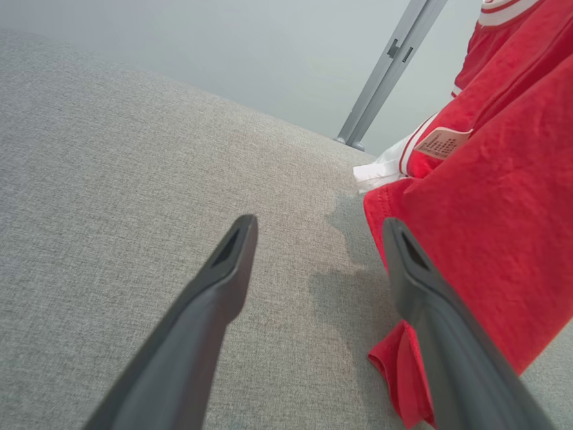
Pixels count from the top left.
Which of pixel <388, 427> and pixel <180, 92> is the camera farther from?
pixel <180, 92>
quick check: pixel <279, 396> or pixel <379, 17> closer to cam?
pixel <279, 396>
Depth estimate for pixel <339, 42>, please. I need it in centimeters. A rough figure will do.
64 cm
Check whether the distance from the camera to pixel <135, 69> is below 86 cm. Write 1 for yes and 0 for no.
1
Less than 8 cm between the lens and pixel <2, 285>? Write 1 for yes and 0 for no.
0
